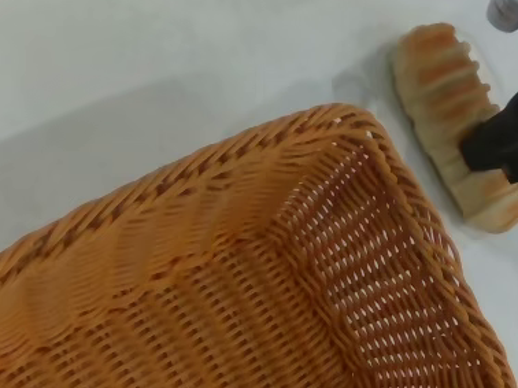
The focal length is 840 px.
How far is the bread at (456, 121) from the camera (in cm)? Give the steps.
Actual span ≈ 15.2 cm
Edge pixels: (414, 29), (507, 230)
Apparent span = √((507 - 414)² + (230 - 29)²) = 221 px
Depth = focal length · actual span / apparent span = 840 · 15.2 / 221 = 57.8 cm
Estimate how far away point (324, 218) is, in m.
0.48
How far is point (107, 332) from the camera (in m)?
0.44
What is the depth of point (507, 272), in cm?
61.1
